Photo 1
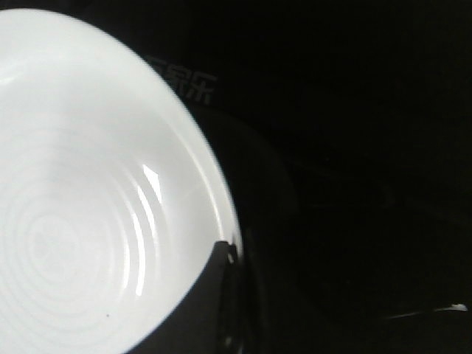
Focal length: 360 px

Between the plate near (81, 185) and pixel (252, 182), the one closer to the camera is the plate near (81, 185).
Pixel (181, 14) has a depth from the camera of 8 inches.
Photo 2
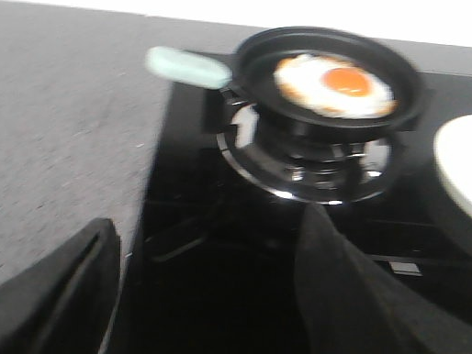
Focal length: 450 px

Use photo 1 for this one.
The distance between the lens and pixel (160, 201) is 5 inches.
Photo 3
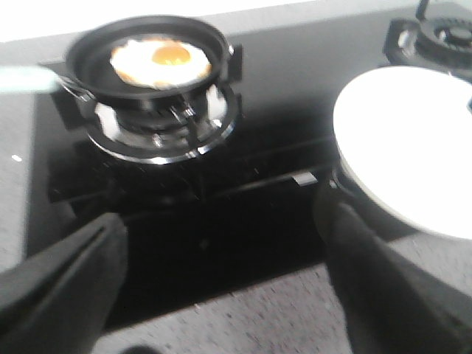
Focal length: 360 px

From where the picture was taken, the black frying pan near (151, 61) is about 15 inches away.
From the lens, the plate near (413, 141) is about 13 inches away.
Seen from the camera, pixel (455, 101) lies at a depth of 14 inches.
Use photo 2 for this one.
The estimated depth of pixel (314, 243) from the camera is 5 inches.
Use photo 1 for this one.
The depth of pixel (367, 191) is 6 inches.
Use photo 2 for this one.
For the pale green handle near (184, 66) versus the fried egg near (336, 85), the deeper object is the fried egg.
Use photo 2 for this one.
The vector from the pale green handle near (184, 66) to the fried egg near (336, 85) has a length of 6 inches.
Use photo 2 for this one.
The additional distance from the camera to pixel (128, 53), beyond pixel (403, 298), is 19 inches.
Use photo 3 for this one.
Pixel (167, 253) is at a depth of 12 inches.
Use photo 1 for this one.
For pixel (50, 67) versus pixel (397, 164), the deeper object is pixel (397, 164).
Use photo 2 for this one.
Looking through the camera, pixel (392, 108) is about 15 inches away.
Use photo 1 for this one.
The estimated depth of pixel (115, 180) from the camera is 5 inches.
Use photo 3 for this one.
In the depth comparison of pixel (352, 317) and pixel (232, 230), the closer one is pixel (352, 317).
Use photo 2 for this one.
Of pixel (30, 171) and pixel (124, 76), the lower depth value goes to pixel (30, 171).
